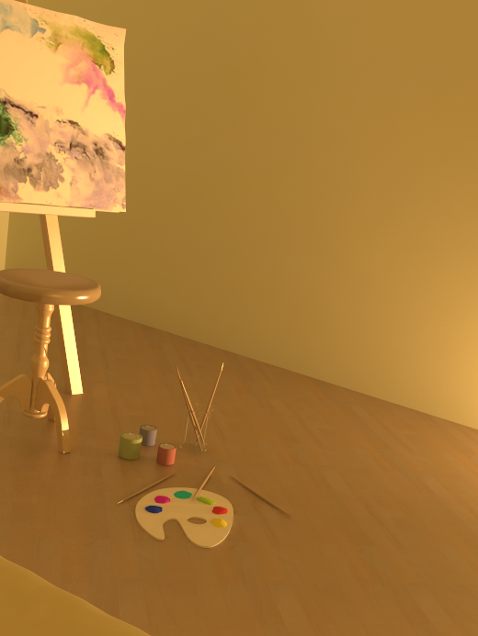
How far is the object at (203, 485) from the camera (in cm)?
265.1
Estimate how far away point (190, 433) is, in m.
2.867
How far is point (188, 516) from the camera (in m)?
2.413
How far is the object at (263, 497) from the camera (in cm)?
263.2
